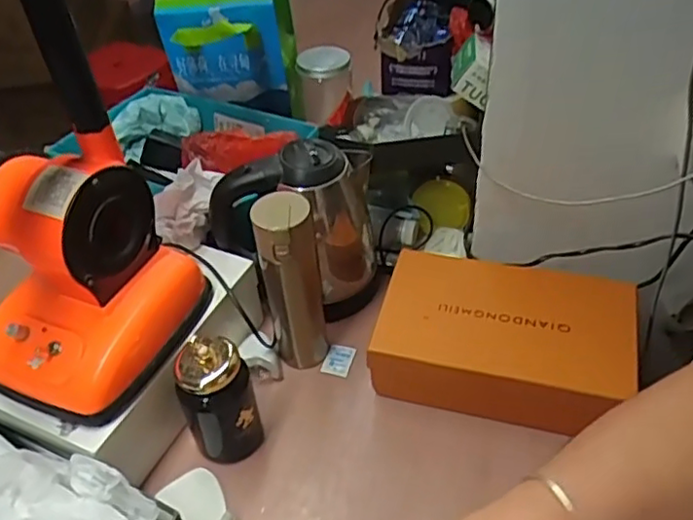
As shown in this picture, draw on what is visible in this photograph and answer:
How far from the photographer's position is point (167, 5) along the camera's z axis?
1.005 meters

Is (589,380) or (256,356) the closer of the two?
(589,380)

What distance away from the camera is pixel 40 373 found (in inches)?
25.86

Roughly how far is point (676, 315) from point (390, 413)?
1.359ft

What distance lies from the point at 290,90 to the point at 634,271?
2.056 ft

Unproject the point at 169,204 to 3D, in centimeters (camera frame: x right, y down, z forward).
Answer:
(-22.4, -7.0, 82.0)

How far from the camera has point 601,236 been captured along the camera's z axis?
2.448 ft

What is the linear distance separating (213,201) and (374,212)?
0.863 feet

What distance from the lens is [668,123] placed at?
744 mm

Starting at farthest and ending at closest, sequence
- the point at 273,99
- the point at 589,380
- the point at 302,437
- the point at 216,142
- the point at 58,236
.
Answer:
the point at 273,99, the point at 216,142, the point at 302,437, the point at 589,380, the point at 58,236

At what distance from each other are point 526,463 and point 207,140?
59.1 centimetres

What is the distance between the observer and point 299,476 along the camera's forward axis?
0.724 m

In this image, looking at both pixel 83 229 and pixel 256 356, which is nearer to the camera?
pixel 83 229

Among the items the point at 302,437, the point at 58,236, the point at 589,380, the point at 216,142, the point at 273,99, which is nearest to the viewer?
the point at 58,236

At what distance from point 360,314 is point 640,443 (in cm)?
53.2

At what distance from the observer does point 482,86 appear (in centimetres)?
105.9

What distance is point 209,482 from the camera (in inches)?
28.32

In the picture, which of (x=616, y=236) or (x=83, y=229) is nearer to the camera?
(x=83, y=229)

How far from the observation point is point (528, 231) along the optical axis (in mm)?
763

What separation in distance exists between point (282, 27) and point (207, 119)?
7.60 inches

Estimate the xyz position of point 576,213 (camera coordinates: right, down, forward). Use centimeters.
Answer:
(24.9, -5.0, 69.7)

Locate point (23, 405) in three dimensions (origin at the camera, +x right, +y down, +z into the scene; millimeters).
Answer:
(-333, 150, 667)

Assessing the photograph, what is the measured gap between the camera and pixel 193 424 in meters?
0.717
